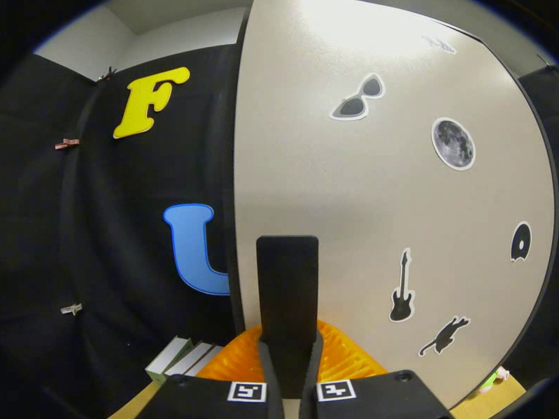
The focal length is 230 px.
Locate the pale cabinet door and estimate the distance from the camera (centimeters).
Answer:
[371, 196], 13.2 centimeters

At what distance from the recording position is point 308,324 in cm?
10.6

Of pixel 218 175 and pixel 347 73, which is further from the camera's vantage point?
pixel 218 175

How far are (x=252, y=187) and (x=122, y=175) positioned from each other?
72.8 centimetres

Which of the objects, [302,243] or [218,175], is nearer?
[302,243]

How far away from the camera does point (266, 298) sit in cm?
10.9

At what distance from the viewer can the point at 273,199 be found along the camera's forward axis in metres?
0.136

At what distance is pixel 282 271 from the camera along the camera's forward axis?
0.357 feet

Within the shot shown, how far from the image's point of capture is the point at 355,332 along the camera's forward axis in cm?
13.1

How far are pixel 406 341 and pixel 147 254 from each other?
710 millimetres

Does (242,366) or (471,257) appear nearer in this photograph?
(242,366)

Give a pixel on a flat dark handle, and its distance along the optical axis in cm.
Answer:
(287,280), 10.8 cm

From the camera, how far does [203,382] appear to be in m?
0.059

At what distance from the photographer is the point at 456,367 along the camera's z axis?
118 mm

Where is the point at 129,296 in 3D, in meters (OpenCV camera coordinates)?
(-0.527, 0.328, 0.616)

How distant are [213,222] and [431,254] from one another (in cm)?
55.7

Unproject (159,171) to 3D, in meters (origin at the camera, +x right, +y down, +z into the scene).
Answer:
(-0.370, -0.142, 0.634)

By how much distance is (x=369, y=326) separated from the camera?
130 millimetres

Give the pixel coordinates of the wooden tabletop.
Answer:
[497,402]

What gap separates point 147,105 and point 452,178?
35.22 inches
